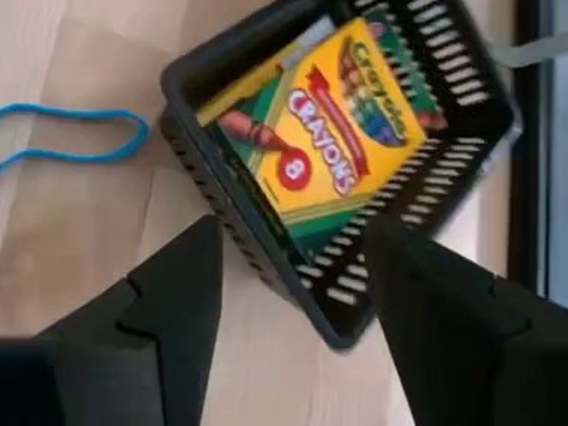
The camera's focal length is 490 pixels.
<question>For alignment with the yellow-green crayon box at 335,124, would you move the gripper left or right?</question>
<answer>right</answer>
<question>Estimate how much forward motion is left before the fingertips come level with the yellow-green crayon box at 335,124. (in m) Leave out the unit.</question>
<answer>0.109</answer>
